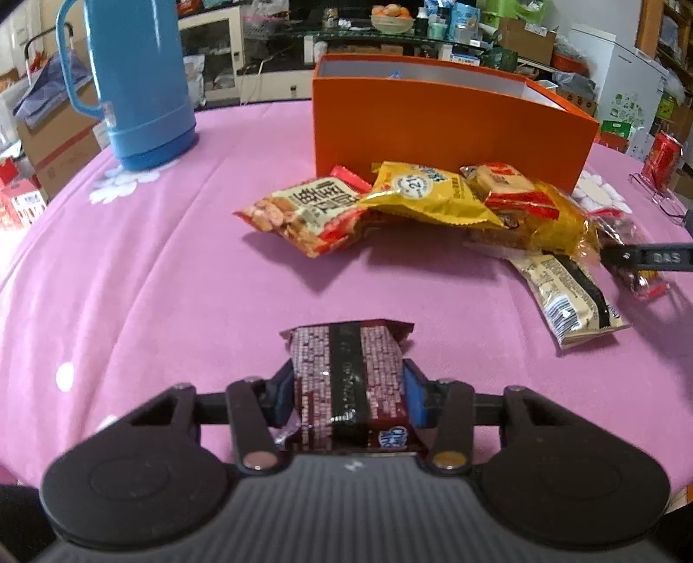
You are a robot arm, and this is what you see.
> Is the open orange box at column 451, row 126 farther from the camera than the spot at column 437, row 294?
Yes.
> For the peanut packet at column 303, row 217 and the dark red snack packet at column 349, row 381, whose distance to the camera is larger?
peanut packet
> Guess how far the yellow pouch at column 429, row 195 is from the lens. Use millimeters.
188
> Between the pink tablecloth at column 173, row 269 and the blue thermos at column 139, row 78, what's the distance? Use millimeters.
260
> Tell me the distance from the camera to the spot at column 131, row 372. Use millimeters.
157
